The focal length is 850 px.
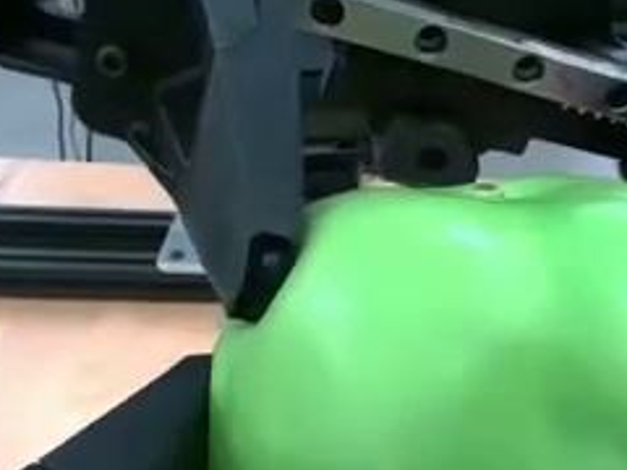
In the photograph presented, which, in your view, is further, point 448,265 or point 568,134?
point 568,134

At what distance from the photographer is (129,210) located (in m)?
0.555

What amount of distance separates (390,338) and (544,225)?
22 millimetres

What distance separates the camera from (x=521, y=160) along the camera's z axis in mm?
184

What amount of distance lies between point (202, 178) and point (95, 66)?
4.6 centimetres

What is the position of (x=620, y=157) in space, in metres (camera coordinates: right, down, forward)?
(0.064, -0.016, 0.170)

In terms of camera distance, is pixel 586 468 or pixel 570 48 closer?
pixel 586 468

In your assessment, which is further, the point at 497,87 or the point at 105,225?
the point at 105,225

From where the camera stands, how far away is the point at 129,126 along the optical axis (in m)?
0.151

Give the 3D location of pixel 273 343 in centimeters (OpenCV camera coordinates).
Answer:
(-0.4, 1.1, 8.9)

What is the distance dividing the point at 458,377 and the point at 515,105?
0.331 ft

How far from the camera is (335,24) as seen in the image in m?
0.158

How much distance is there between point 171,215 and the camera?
1.795ft

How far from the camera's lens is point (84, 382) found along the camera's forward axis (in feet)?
1.426

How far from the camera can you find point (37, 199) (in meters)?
0.586

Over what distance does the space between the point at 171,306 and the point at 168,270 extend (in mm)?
21

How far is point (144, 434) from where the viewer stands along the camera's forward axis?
0.281ft
